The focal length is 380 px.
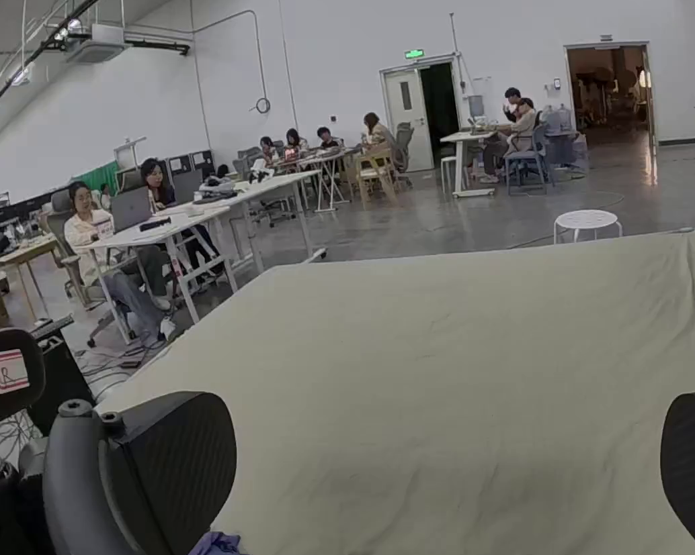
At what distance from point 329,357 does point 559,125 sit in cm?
615.1

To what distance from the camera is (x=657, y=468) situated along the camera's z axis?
407mm

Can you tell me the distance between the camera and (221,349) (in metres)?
1.165

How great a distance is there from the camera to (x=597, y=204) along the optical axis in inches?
124.41

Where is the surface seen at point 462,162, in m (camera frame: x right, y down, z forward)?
(1.334, -1.363, 4.218)

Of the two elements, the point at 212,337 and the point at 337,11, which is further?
the point at 337,11

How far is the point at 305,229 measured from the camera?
315.0 cm

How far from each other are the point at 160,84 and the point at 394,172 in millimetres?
7201

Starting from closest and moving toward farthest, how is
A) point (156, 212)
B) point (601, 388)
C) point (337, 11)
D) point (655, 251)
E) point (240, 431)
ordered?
1. point (601, 388)
2. point (240, 431)
3. point (655, 251)
4. point (156, 212)
5. point (337, 11)

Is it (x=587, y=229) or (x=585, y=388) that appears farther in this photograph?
(x=587, y=229)

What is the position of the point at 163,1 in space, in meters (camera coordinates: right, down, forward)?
(-5.107, -6.384, 7.288)

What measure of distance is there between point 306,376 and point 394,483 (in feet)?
1.325

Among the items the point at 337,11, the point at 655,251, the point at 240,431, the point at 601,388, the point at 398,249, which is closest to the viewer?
the point at 601,388

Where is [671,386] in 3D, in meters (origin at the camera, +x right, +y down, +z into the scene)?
(0.582, 0.242, 0.526)

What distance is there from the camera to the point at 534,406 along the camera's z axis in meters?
0.641

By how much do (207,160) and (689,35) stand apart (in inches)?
420.33

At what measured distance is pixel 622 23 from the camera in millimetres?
4412

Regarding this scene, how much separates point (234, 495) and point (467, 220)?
342.2 centimetres

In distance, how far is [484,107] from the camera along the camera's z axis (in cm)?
606.4

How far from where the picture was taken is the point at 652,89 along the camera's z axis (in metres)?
4.704

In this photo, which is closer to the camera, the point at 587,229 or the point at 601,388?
the point at 601,388

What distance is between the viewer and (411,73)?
6.353 meters

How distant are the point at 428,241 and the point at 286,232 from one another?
203.9cm
